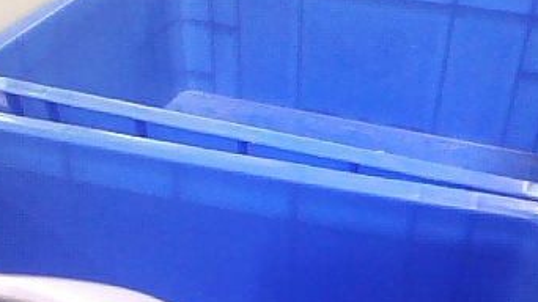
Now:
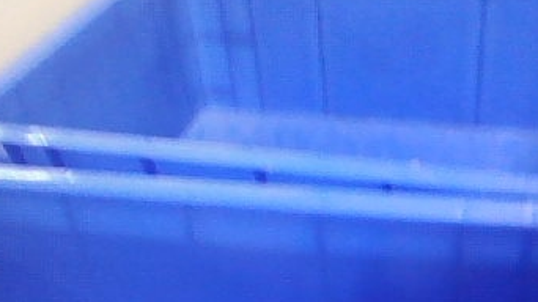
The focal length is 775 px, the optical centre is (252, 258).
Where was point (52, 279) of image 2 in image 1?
[40, 222]
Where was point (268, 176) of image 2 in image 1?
[249, 148]
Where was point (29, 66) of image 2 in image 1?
[31, 26]
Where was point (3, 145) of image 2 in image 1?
[4, 93]
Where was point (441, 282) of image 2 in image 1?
[393, 254]
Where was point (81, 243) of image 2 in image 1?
[73, 190]
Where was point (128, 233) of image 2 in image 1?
[119, 185]
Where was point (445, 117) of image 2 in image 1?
[406, 121]
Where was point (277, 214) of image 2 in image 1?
[258, 180]
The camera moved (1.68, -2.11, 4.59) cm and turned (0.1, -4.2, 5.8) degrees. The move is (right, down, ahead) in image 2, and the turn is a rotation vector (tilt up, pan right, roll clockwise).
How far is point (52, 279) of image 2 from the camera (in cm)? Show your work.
Same point in image 1: (40, 222)
Lens distortion: small
Corrected for the turn = (40, 222) rotated by (-0.1, 4.2, -5.8) degrees = (97, 242)
Parallax in x = 97 - 52 = 45 px
Pixels from centre = 97 - 252 = -155 px
Depth = (focal length * move right - pixels from centre * move ahead) / parallax = (775 * 1.68 - (-155) * 4.59) / 45 = (1302 - (-711.45)) / 45 = 2013.45 / 45 = 44.7 cm
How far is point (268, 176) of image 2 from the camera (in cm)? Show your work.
Same point in image 1: (249, 148)
Lens distortion: small
Corrected for the turn = (249, 148) rotated by (-0.1, 4.2, -5.8) degrees = (295, 147)
Parallax in y = 147 - 176 = -29 px
Pixels from centre = 147 - 258 = -111 px
Depth = (focal length * move down - pixels from centre * move ahead) / parallax = (775 * (-2.11) - (-111) * 4.59) / (-29) = (-1635.25 - (-509.49)) / (-29) = -1125.76 / (-29) = 38.8 cm
